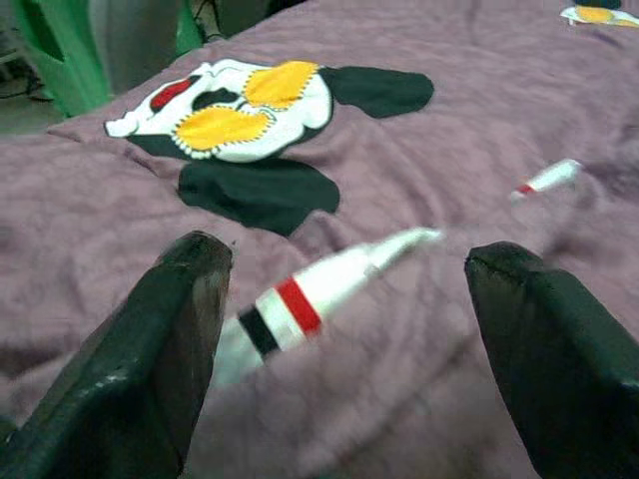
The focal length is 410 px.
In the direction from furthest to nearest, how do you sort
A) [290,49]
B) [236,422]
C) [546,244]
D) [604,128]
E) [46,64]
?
[46,64], [290,49], [604,128], [546,244], [236,422]

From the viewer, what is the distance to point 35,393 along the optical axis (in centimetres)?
14.8

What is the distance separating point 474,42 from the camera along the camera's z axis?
1.387 ft

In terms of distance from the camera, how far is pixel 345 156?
281 mm

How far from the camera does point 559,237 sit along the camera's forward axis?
16.2 centimetres

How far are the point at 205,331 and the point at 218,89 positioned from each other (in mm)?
333

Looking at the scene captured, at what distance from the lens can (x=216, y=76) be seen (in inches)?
15.26

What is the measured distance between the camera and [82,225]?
221 millimetres

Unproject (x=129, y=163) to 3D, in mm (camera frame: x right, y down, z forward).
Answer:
(-125, -48, 271)

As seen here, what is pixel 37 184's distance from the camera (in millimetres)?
252

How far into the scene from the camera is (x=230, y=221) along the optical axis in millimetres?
222

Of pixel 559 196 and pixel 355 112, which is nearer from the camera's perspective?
pixel 559 196

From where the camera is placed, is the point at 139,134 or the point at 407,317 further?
the point at 139,134

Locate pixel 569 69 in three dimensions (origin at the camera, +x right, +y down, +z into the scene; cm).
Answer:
(22.6, -15.0, 36.6)

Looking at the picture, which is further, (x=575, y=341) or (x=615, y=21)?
(x=615, y=21)

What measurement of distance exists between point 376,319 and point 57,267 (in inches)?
6.36

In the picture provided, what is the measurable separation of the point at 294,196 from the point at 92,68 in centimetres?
81.2

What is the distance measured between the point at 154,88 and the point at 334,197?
24.5 cm

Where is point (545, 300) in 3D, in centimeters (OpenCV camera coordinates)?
(3.8, 1.1, 6.9)

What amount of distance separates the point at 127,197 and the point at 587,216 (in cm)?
23.9

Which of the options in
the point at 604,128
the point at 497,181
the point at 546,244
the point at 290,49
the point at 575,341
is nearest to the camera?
the point at 575,341

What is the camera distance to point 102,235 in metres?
0.213

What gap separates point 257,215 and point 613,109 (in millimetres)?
286
